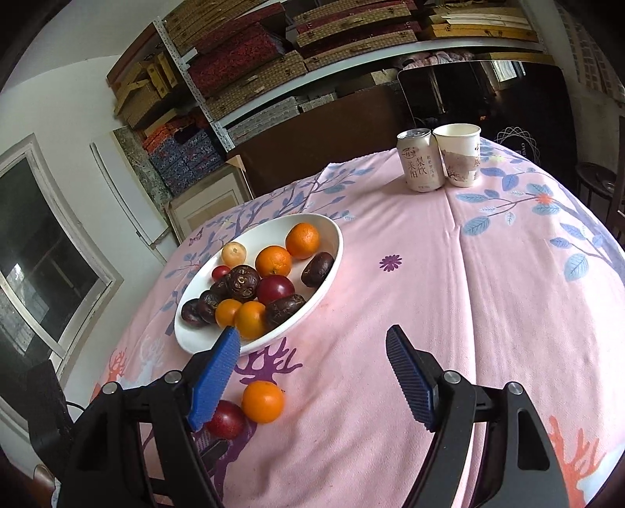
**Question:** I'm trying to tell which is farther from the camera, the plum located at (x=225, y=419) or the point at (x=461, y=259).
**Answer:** My answer is the point at (x=461, y=259).

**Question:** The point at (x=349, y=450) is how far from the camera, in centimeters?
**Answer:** 13.4 centimeters.

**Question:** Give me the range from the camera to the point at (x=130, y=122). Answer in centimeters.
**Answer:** Around 102.3 centimeters.

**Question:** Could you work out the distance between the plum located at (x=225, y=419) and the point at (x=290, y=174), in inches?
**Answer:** Roughly 44.8 inches.

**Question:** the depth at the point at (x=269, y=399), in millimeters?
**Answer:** Approximately 167 millimeters.

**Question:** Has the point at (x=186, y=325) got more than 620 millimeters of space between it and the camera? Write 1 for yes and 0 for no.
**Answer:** 0

